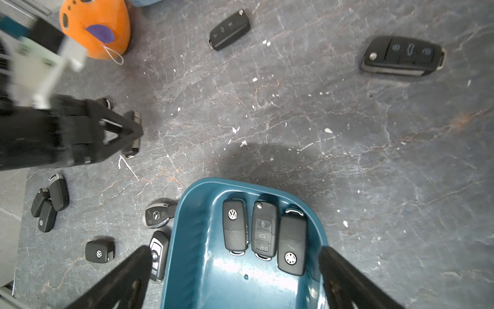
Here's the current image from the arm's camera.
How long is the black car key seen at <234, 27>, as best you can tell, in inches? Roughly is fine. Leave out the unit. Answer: 3
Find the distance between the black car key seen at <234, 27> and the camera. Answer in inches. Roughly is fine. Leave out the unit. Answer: 10
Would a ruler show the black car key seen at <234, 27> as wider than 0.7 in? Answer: yes
